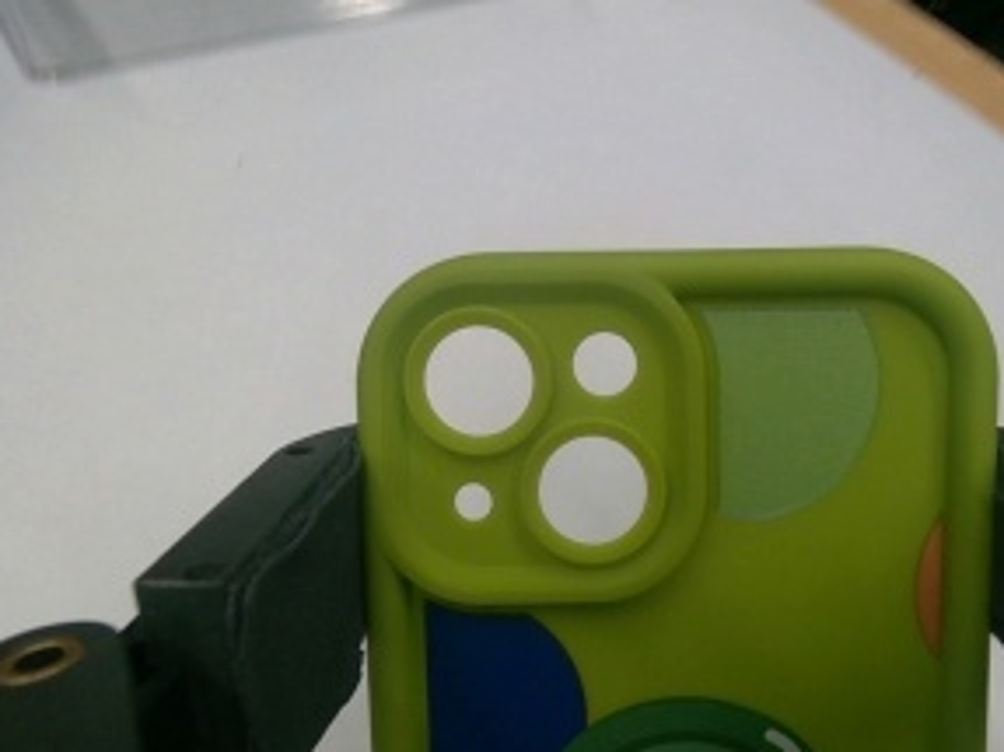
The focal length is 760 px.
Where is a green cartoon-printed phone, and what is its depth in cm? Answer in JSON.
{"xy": [676, 431], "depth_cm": 8.5}
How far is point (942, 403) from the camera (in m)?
0.085
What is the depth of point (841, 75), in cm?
36.3
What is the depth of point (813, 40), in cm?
37.9
